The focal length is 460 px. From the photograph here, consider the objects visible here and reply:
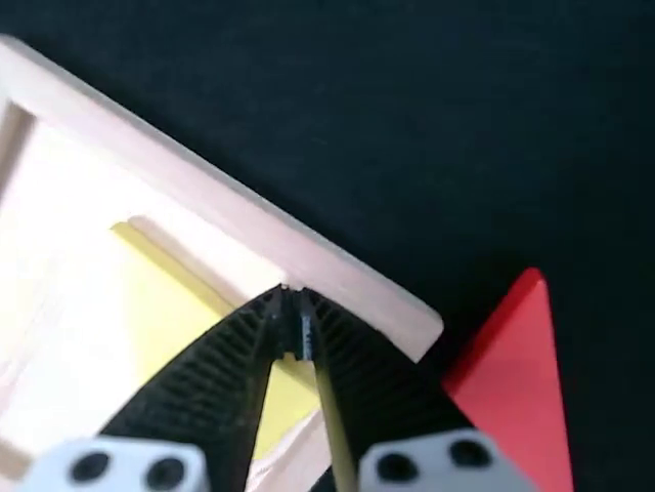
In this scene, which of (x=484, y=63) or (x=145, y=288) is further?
(x=145, y=288)

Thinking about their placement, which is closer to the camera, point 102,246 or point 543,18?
point 543,18

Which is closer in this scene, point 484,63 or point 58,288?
point 484,63

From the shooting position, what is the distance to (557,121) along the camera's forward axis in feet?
0.36

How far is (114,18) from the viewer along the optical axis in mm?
105

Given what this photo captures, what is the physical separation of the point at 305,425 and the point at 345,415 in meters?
0.05

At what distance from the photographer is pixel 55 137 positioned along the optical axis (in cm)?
11.7

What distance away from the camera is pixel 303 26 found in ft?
0.34

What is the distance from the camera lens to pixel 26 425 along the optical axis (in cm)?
14.8

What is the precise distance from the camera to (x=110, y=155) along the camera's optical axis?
4.51 inches

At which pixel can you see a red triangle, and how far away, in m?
(512, 359), 0.120 m

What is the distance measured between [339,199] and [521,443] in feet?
0.28

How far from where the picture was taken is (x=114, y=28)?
4.16 inches

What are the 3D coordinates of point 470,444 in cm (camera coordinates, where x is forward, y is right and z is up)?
(7.8, 2.5, -3.4)

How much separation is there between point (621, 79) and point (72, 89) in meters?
0.13

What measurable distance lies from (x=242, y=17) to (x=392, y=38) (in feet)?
0.11

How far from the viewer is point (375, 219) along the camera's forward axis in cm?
11.7

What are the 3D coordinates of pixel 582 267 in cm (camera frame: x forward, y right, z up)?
(12.0, 6.7, -0.7)

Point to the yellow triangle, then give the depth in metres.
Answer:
[179, 319], 0.129 metres
